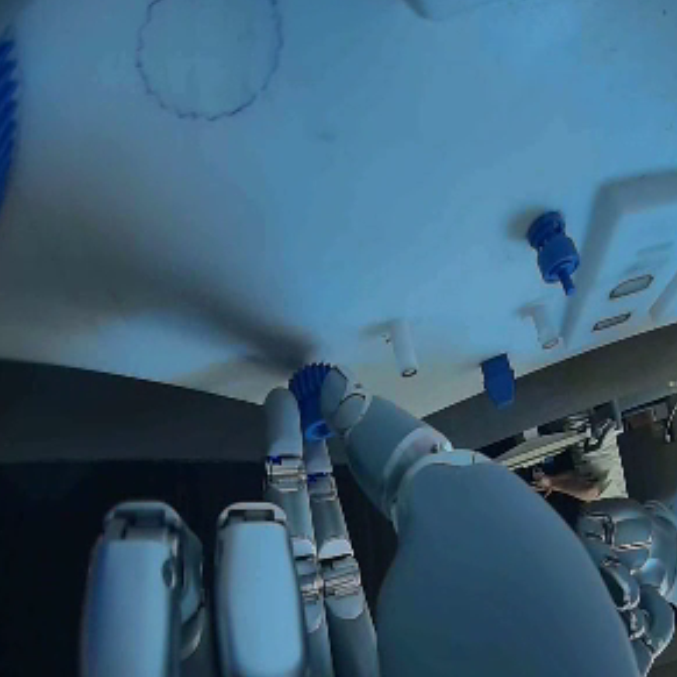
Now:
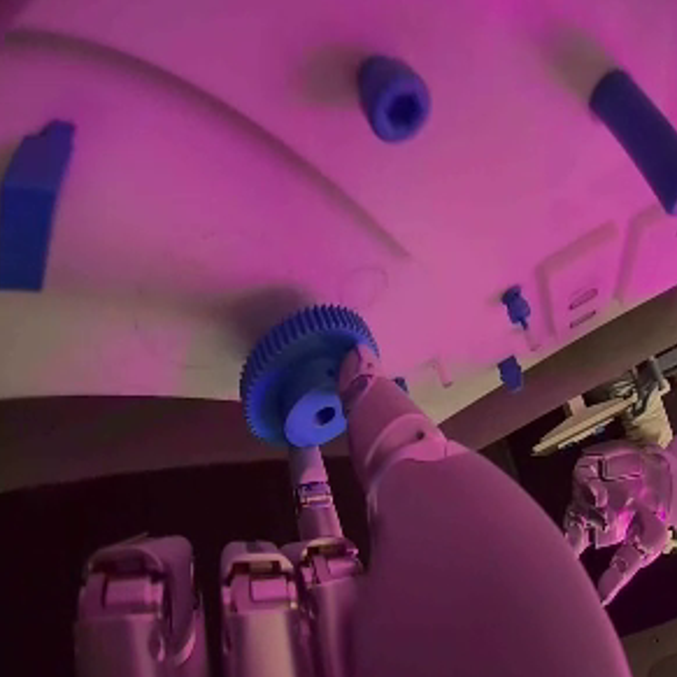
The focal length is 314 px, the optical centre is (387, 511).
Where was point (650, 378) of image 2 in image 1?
[608, 416]
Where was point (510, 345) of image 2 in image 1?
[511, 334]
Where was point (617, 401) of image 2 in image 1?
[571, 434]
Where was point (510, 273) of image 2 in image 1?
[566, 178]
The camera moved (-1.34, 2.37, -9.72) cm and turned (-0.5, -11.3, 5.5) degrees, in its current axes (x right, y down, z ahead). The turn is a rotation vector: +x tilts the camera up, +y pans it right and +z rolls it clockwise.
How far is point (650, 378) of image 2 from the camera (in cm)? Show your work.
Match in image 1: (608, 416)
Lens distortion: too large to triangulate
Depth by eye ≈ 105.1 cm
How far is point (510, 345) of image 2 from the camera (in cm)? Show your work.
Match in image 1: (511, 334)
Lens distortion: too large to triangulate
Depth by eye ≈ 23.9 cm
